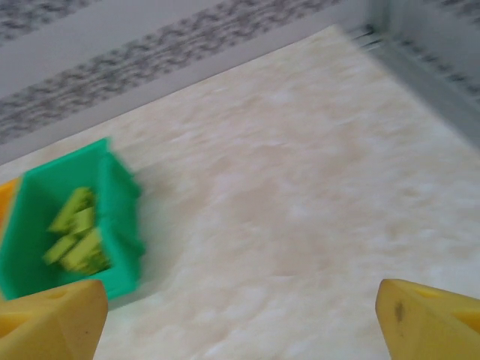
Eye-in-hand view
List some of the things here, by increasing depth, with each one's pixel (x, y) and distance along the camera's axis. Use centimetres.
- yellow-green block: [73, 260]; 28.1 cm
- yellow-green block: [95, 262]; 29.1 cm
- yellow-green block: [65, 243]; 33.1 cm
- yellow-green block: [83, 220]; 34.4 cm
- orange plastic bin: [7, 190]; 35.6 cm
- yellow-green block: [82, 198]; 37.2 cm
- green plastic bin: [43, 189]; 37.3 cm

